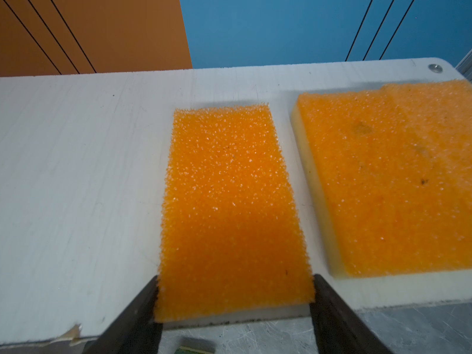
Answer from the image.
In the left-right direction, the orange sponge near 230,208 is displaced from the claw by 4 millimetres to the left.
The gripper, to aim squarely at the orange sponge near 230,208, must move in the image up.
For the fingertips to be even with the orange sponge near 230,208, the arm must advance 18 millimetres.
